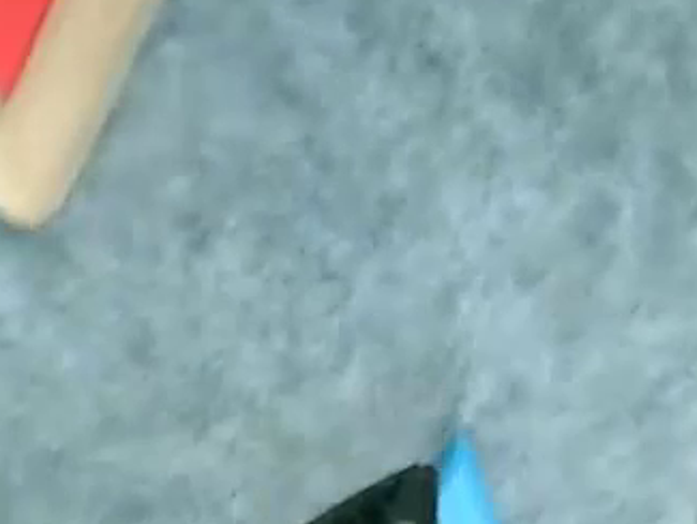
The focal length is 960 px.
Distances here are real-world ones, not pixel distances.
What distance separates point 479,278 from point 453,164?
1.7cm

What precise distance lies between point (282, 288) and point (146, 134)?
2.8 centimetres

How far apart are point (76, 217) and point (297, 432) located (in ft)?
0.147

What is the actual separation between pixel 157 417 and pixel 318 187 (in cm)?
4.5

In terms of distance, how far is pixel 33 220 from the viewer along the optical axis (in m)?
0.139

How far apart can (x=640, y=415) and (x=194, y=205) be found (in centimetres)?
7.4

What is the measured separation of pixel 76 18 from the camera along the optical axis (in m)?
0.129

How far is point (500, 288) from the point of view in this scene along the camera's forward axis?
0.141 metres

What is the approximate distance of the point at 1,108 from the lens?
0.445 ft

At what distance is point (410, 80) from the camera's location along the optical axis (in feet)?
0.439

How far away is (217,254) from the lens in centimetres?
14.5

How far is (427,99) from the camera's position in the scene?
5.29 inches

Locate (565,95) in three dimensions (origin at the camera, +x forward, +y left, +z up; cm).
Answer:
(13.2, -3.0, 2.3)

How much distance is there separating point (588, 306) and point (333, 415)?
0.141 ft

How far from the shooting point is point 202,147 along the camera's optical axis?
14.0cm

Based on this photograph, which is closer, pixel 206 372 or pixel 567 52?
pixel 567 52

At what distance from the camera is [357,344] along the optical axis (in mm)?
147

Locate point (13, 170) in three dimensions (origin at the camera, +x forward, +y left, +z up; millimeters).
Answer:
(137, 43, 12)

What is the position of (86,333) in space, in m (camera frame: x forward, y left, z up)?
(0.151, 0.038, -0.011)
